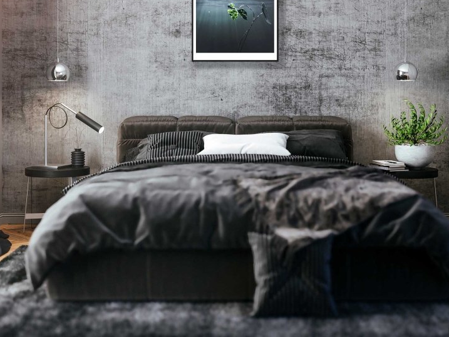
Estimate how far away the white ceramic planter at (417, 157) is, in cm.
403.9
